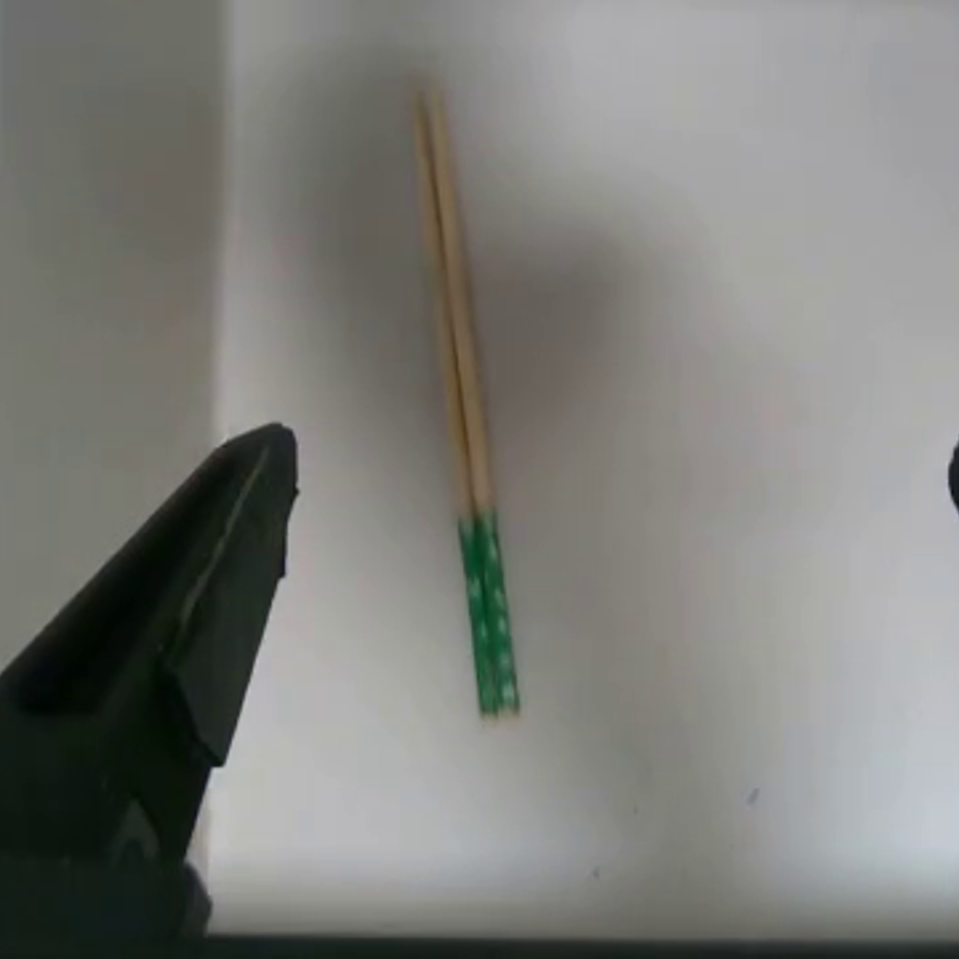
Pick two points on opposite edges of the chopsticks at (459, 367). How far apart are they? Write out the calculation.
True size ≈ 24.4 cm
Edges: (427, 88), (500, 715)
Size in pixels = √((500 - 427)² + (715 - 88)²) = 631 px
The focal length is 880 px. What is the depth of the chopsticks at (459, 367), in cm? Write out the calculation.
Depth = focal length × true size / size in pixels = 880 × 24.4 / 631 = 34.0 cm
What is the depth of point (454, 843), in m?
0.335
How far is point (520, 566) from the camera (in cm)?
34.5
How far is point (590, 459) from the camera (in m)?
0.342
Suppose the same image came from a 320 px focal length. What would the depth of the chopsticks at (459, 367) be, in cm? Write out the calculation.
Depth = focal length × true size / size in pixels = 320 × 24.4 / 631 = 12.4 cm
